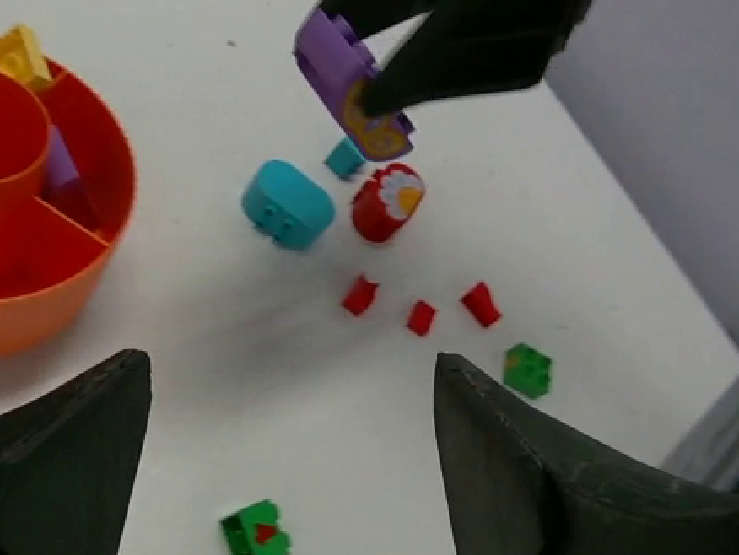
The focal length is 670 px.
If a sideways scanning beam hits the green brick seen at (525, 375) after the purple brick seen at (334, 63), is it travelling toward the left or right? Right
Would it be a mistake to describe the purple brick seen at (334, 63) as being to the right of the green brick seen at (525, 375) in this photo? Yes
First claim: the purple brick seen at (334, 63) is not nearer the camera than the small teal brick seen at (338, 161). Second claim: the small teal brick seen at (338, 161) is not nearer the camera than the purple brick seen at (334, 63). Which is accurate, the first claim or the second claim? The second claim
